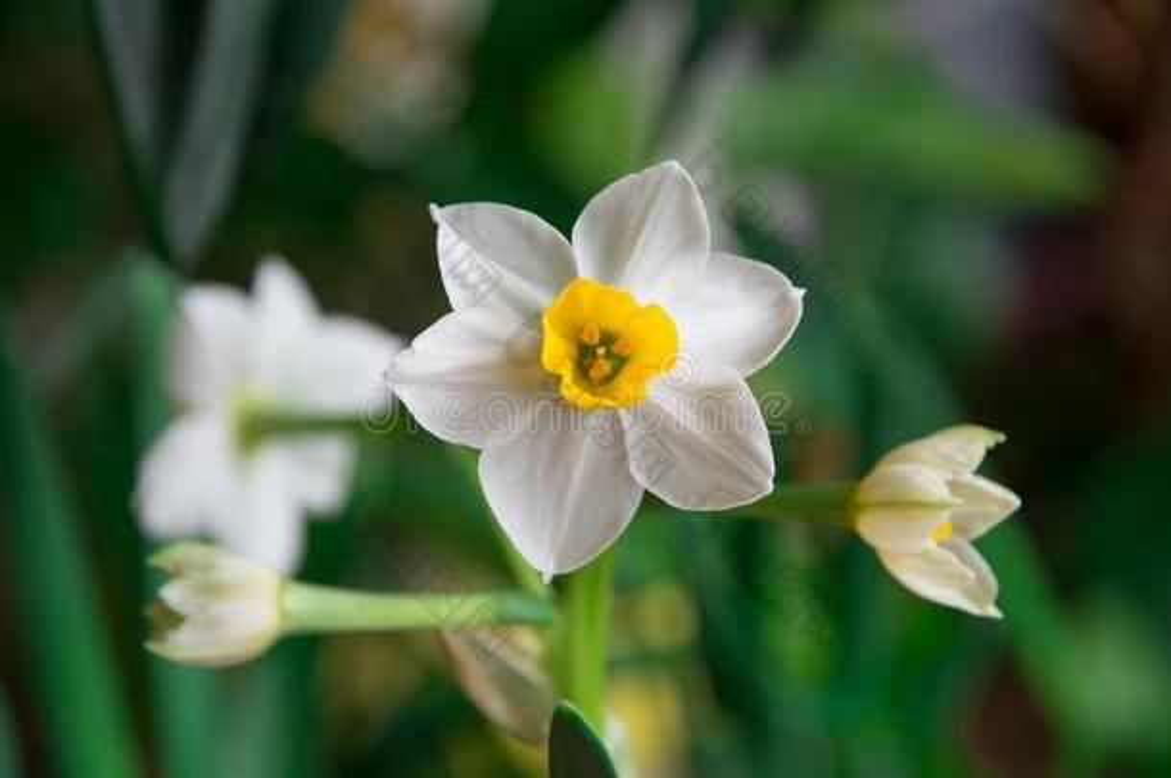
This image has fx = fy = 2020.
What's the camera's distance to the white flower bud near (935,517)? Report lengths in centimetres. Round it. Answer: 18
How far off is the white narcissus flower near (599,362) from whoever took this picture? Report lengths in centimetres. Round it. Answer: 18
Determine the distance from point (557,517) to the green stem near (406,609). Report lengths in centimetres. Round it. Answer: 3
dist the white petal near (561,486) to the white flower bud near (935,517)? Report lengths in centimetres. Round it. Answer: 3
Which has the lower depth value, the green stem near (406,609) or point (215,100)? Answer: green stem near (406,609)
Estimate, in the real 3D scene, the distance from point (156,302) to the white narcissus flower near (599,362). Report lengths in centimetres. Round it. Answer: 11
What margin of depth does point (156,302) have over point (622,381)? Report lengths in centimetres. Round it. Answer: 9
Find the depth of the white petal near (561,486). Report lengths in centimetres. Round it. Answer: 17
